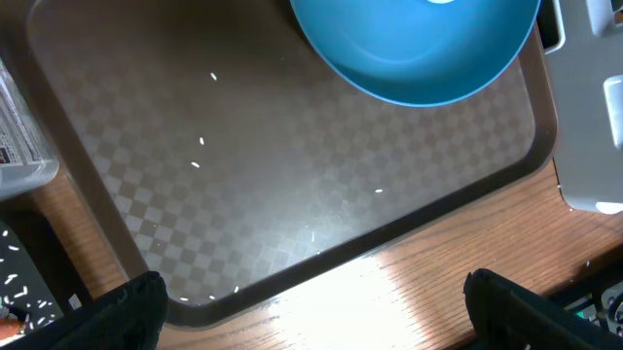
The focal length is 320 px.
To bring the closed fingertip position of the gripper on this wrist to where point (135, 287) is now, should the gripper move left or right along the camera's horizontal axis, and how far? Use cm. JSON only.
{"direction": "left", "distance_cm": 4.7}

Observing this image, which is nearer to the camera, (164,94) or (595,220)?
(164,94)

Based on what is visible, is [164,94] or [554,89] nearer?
[164,94]

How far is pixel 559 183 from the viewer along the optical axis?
326 mm

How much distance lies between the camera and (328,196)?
28.2 centimetres

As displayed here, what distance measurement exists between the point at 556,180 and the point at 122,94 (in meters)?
0.415

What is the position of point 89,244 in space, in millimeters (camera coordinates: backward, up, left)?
(-255, -56, 183)

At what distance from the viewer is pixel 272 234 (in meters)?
0.278

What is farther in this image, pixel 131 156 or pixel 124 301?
pixel 131 156

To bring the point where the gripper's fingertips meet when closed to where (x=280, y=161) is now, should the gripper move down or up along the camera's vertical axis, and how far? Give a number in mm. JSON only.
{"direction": "up", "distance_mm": 45}

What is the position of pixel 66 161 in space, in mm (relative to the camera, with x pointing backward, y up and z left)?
(-239, 11, 189)

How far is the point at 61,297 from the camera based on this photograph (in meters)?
0.223

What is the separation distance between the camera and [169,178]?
0.258 meters

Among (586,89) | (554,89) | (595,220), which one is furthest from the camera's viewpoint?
(595,220)

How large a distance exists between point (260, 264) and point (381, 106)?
0.177 m

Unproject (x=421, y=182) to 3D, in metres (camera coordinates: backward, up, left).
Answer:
(-0.296, -0.006, -0.100)

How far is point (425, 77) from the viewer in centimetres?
27.5

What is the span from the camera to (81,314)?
0.068 m

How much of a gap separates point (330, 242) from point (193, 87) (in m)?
0.176

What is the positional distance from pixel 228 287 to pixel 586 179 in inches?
13.78

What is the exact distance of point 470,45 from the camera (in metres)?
0.274

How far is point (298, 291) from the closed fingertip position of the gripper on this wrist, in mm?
206

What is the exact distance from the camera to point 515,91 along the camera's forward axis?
30.0 centimetres

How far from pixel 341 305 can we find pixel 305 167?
13.7 centimetres

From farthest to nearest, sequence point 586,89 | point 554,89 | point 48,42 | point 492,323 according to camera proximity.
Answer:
point 554,89 → point 586,89 → point 48,42 → point 492,323

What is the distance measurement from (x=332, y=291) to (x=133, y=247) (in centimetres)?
17.7

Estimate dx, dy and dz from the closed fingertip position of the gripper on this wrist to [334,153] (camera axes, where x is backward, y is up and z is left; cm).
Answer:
(-18.3, 5.3, -1.9)
